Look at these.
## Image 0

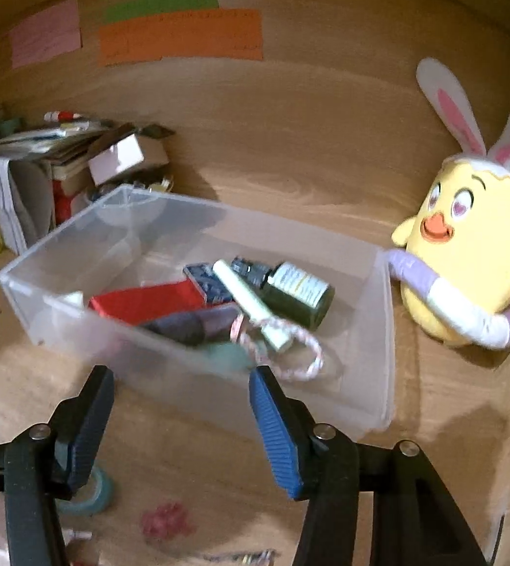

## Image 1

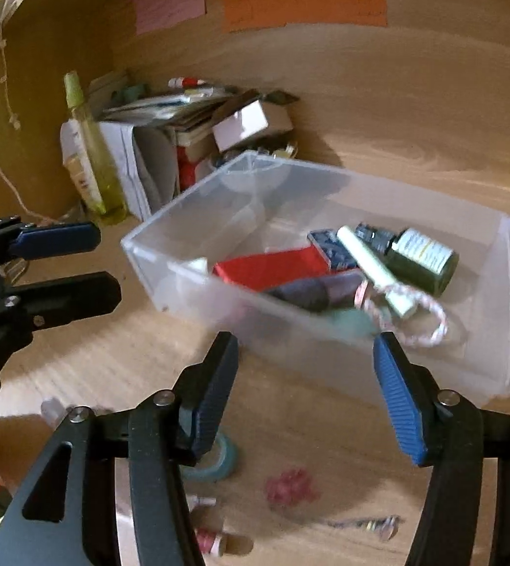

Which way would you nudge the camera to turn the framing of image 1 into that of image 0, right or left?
right
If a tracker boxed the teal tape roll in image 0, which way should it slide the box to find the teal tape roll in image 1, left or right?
right
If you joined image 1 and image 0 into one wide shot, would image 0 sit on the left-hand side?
no
